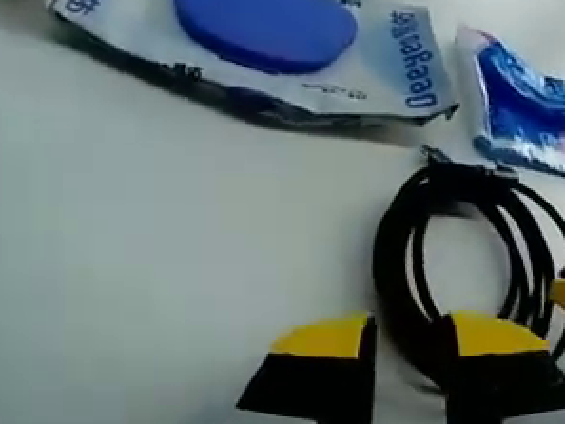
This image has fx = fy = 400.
Operator: Need depth of the spot at (109,52) from the camera. In mm, please.
Robot: 170
Operator: camera to the spot at (562,52) distance pls
In mm, please.
Robot: 335
Operator: How far does the spot at (428,417) lie from the point of view of this shot? In mm, please.
Robot: 142
